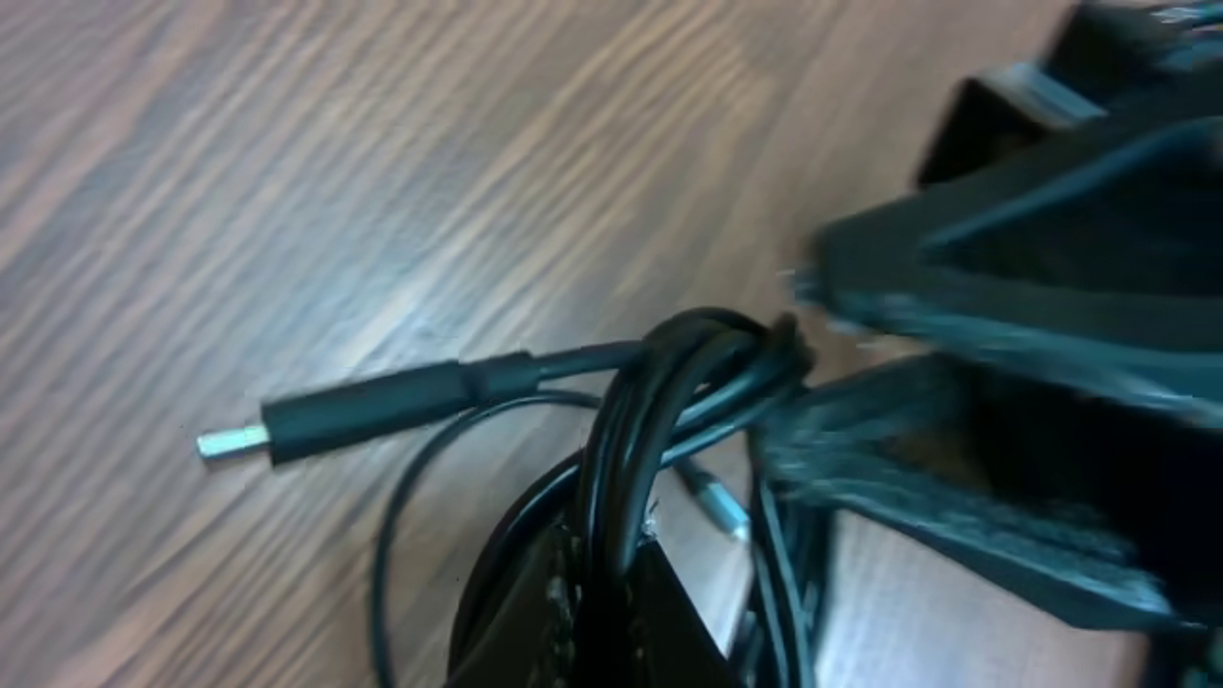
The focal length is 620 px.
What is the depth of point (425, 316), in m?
0.23
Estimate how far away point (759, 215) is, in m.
0.27
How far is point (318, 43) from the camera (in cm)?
23.1
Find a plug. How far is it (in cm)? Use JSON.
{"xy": [234, 444], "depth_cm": 20.0}
